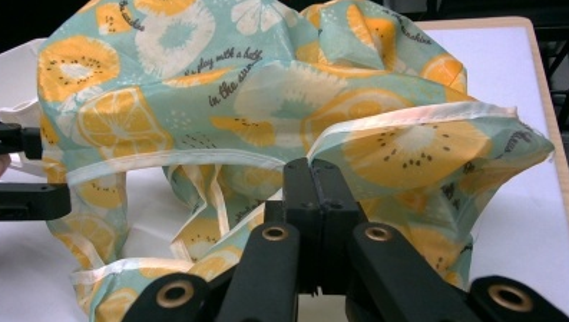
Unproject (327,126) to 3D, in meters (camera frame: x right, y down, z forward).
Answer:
(0.018, -0.015, 0.133)

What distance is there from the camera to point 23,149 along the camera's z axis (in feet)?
0.73

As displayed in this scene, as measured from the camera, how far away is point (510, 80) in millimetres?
302

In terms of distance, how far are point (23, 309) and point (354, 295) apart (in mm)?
253

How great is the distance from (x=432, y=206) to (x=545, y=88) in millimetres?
253

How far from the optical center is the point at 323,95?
12.4 centimetres

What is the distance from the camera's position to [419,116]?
10.6 centimetres

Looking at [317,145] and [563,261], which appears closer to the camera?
[317,145]

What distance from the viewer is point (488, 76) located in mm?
315

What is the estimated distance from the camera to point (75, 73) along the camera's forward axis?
169 mm

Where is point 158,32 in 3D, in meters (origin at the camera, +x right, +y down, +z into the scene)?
(-0.071, -0.072, 0.173)

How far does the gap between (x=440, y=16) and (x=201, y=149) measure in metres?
1.12

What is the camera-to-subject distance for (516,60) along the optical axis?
1.069ft

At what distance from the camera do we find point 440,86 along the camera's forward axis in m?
0.13

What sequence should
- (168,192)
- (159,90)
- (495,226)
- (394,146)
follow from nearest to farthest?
(394,146)
(159,90)
(495,226)
(168,192)

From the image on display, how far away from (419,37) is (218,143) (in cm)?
13.1

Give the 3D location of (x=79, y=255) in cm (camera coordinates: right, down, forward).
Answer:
(-13.3, 6.1, 19.8)

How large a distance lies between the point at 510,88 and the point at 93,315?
1.231 ft

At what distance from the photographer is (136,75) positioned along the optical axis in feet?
0.55

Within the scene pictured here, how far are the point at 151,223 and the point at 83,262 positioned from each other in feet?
0.18

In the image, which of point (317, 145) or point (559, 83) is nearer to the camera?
point (317, 145)

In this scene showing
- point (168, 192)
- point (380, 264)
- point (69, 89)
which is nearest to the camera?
point (380, 264)

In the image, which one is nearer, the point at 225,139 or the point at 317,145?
the point at 317,145
